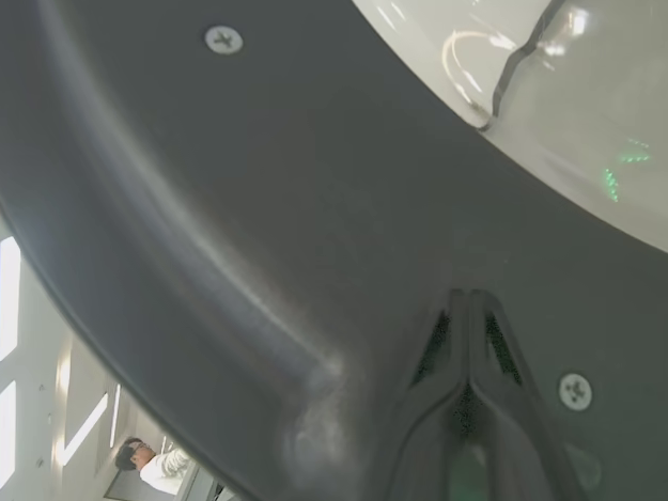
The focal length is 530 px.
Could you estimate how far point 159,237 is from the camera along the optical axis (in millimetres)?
119

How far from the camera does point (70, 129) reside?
12.6 cm

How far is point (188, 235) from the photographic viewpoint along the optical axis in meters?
0.12

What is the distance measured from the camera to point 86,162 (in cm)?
12.4

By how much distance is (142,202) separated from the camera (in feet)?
0.40

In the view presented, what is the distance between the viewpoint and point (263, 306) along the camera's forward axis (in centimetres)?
11.4

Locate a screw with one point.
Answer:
(575,390)
